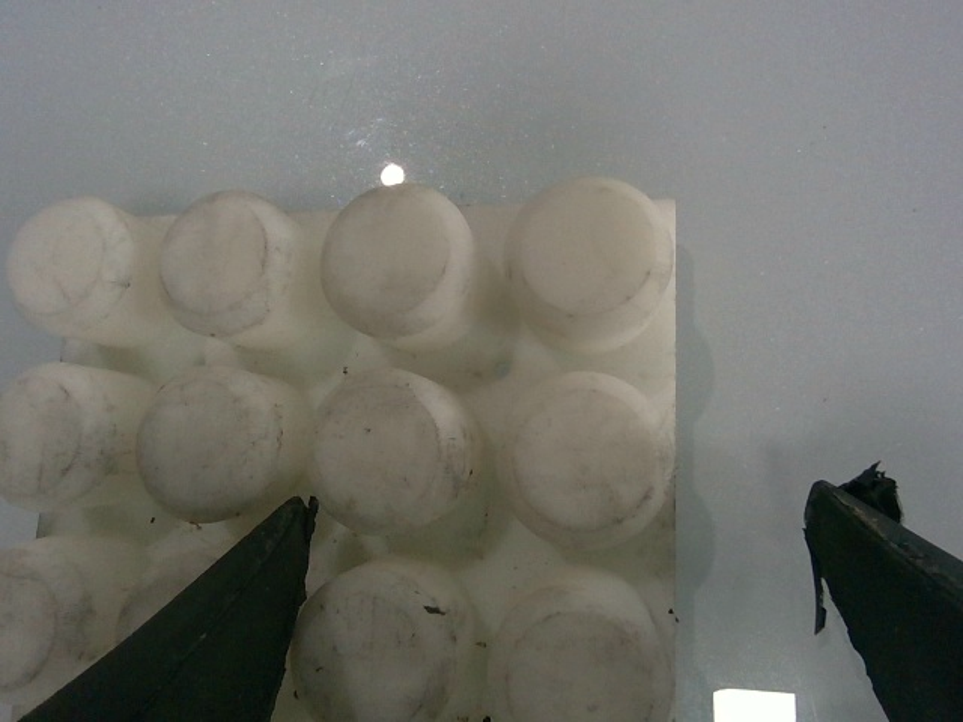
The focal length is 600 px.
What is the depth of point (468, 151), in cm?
13.5
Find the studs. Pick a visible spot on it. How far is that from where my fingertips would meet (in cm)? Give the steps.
Where the fingertips would meet: at (529, 502), depth ≈ 10.0 cm
Studs: at (394, 445), depth ≈ 9.3 cm
Ahead = object depth − fingertip depth = 9.3 − 10.0 = -0.7 cm
Right of the fingertips ≈ -2.1 cm
Down from the fingertips ≈ -1.0 cm
Straight-line distance = √(ahead² + right² + down²) = √((-0.7)² + (-2.1)² + (-1.0)²) = 2.4 cm
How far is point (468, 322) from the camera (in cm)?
10.6
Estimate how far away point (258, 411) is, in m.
0.099
